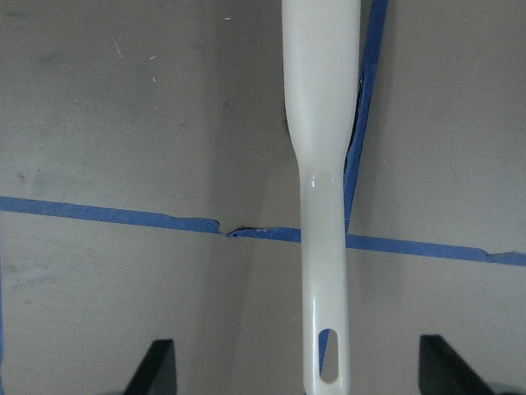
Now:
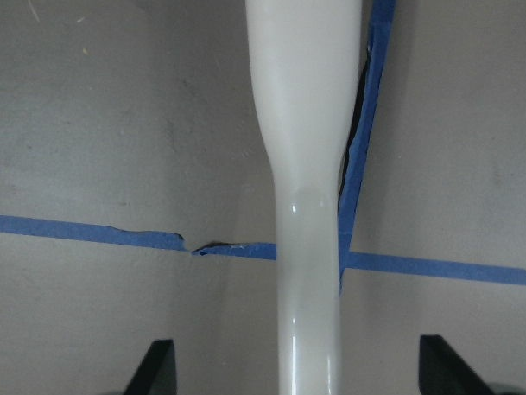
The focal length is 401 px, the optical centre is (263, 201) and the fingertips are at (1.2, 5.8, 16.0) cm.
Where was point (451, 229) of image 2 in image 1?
[424, 216]
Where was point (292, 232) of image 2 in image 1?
[312, 210]
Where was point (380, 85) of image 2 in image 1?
[369, 107]
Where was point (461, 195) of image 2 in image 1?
[430, 190]
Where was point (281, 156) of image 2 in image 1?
[303, 149]
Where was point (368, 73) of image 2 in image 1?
[361, 99]
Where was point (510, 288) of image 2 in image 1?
[470, 264]
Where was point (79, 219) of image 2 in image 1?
[138, 208]
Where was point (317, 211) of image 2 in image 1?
[330, 192]
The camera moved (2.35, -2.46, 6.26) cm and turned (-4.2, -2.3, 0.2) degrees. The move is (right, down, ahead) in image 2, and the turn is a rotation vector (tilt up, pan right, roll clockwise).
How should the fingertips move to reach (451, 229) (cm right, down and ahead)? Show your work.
Same point in image 1: (424, 216)
Lens distortion: small
Corrected for the turn = (424, 216) rotated by (4.2, 2.3, -0.2) degrees = (443, 186)
Shift in y = 186 - 229 = -43 px
Pixels from centre = 186 - 201 = -15 px
Depth = (focal length * move down - pixels from centre * move ahead) / shift = (401 * (-2.46) - (-15) * 6.26) / (-43) = (-986.46 - (-93.9)) / (-43) = -892.56 / (-43) = 20.8 cm
Right of the camera = (x - centre x) * depth / focal length = (451 - 263) * 20.8 / 401 = 9.8 cm
Down from the camera = (y - centre y) * depth / focal length = (229 - 201) * 20.8 / 401 = 1.5 cm
Offset = (right, down, depth) - fingertips = (9.8, 1.5, 20.8) - (1.2, 5.8, 16.0) = (8.6, -4.3, 4.8) cm
Would the fingertips close on that exact spot? no
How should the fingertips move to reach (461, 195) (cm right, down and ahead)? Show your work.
Same point in image 1: (430, 190)
Lens distortion: small
Corrected for the turn = (430, 190) rotated by (4.2, 2.3, -0.2) degrees = (450, 159)
Shift in y = 159 - 195 = -36 px
Pixels from centre = 159 - 201 = -42 px
Depth = (focal length * move down - pixels from centre * move ahead) / shift = (401 * (-2.46) - (-42) * 6.26) / (-36) = (-986.46 - (-262.92)) / (-36) = -723.54 / (-36) = 20.1 cm
Right of the camera = (x - centre x) * depth / focal length = (461 - 263) * 20.1 / 401 = 9.9 cm
Down from the camera = (y - centre y) * depth / focal length = (195 - 201) * 20.1 / 401 = -0.3 cm
Offset = (right, down, depth) - fingertips = (9.9, -0.3, 20.1) - (1.2, 5.8, 16.0) = (8.7, -6.1, 4.1) cm
Would the fingertips close on that exact spot? no
